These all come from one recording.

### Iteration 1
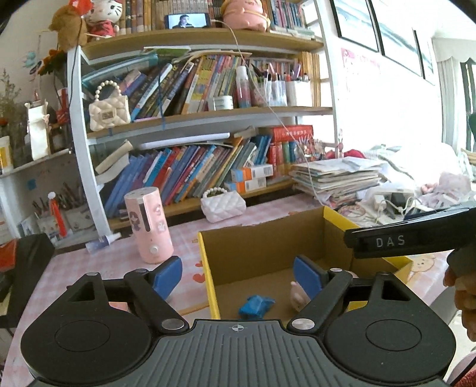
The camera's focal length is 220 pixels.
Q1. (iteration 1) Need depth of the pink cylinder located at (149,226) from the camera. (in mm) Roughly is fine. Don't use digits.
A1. four hundred forty-nine millimetres


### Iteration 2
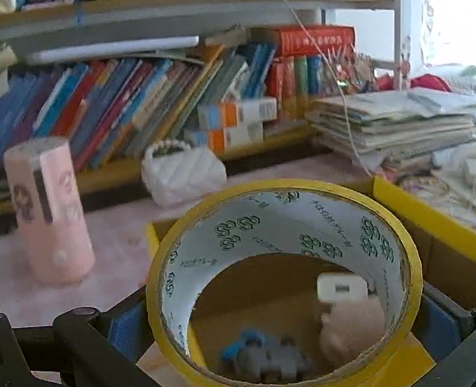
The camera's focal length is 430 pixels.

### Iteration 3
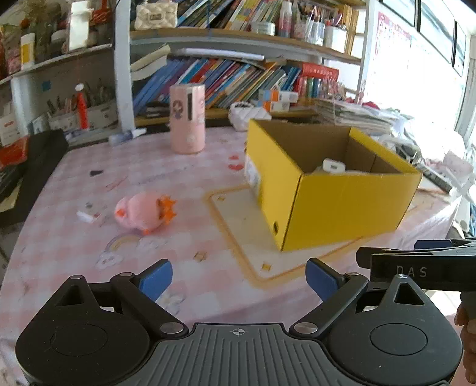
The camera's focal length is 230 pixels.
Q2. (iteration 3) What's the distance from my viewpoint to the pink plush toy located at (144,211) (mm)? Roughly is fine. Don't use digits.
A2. two hundred ninety-two millimetres

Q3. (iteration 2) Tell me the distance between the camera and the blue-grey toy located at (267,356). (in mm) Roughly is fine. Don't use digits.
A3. three hundred five millimetres

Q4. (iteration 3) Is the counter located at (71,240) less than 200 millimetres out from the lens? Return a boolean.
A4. false

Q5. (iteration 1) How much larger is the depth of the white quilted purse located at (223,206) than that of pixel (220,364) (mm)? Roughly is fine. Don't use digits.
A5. six hundred seventeen millimetres

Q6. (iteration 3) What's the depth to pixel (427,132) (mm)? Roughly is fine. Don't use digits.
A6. one thousand four hundred thirty millimetres

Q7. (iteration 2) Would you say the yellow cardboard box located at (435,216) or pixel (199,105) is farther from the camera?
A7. pixel (199,105)

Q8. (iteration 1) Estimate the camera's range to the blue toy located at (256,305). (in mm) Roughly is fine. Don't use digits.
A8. three hundred eight millimetres

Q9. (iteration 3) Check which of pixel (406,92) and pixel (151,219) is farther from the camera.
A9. pixel (406,92)

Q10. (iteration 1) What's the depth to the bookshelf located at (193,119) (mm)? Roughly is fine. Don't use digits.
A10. six hundred sixty-nine millimetres

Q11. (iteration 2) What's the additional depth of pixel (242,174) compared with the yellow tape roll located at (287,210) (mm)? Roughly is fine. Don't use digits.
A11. six hundred twenty-four millimetres

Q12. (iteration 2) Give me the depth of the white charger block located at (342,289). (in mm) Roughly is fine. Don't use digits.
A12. three hundred fifty-three millimetres

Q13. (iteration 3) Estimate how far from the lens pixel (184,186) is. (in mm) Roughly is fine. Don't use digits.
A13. four hundred nineteen millimetres

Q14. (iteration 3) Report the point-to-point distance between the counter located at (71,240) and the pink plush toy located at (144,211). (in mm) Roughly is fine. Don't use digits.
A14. one hundred thirty-nine millimetres

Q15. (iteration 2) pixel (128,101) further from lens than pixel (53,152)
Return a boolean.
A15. true

